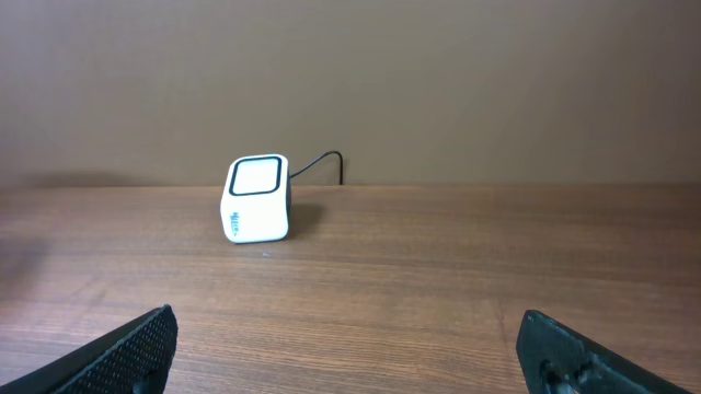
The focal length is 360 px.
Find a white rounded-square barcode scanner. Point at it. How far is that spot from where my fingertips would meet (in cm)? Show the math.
Where the fingertips would meet: pixel (346, 326), depth ≈ 9.5 cm
White rounded-square barcode scanner: pixel (256, 197), depth ≈ 48.3 cm
Ahead = object depth - fingertip depth = 48.3 - 9.5 = 38.8 cm
Right of the fingertips ≈ -12.2 cm
Down from the fingertips ≈ -3.3 cm
Total distance = √(ahead² + right² + down²) = √(38.8² + (-12.2)² + (-3.3)²) = 40.8 cm
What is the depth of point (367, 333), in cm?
33.2
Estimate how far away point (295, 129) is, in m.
0.621
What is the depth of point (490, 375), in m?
0.283
